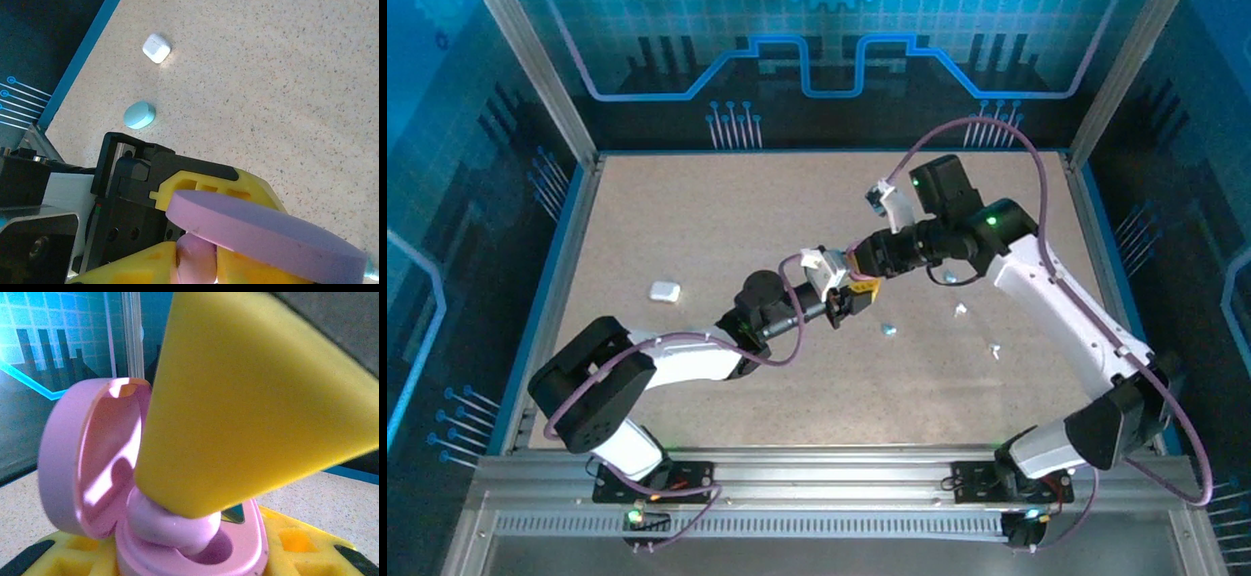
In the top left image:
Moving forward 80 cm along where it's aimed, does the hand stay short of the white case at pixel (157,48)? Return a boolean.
False
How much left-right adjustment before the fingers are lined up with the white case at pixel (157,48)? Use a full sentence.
Taken left-right from the claw, the white case at pixel (157,48) is located 6.9 cm left.
